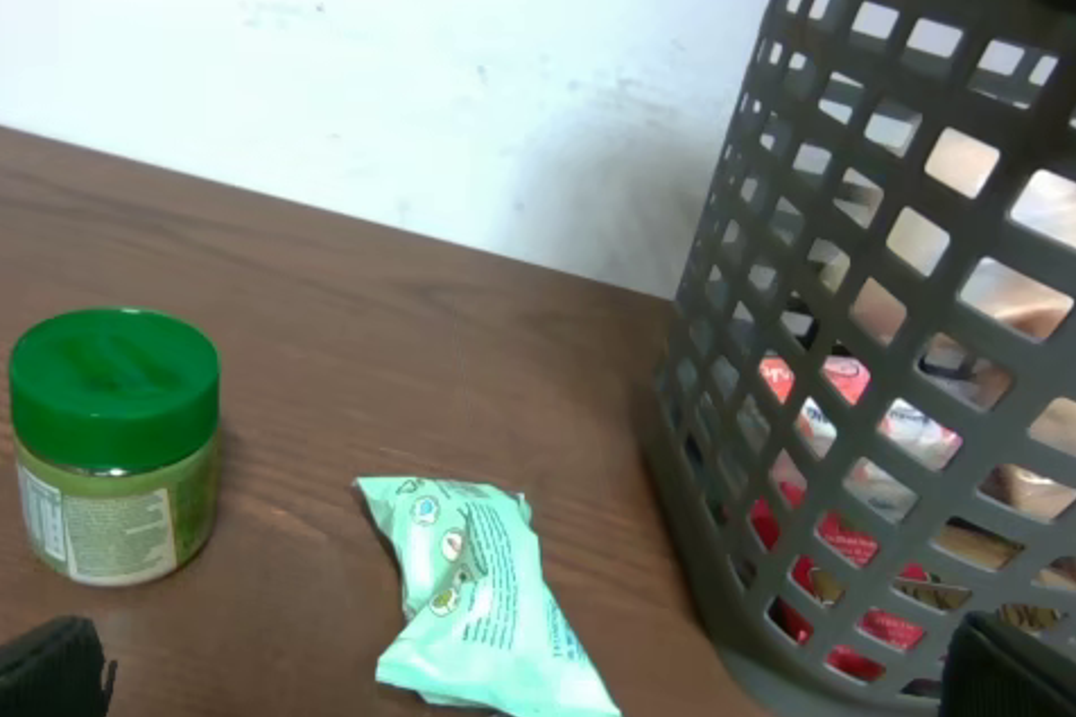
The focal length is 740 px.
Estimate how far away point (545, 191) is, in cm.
58.2
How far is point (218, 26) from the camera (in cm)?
53.0
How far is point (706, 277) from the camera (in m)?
0.34
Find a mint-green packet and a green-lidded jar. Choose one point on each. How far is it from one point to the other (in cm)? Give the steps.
Mint-green packet: pixel (484, 650), depth ≈ 24.0 cm
Green-lidded jar: pixel (114, 365), depth ≈ 24.4 cm
Difference across the image ≈ 15.5 cm
Depth difference = 24.4 − 24.0 = 0.4 cm
Total distance = √(difference across the image² + depth difference²) = √(15.5² + 0.4²) = 15.5 cm
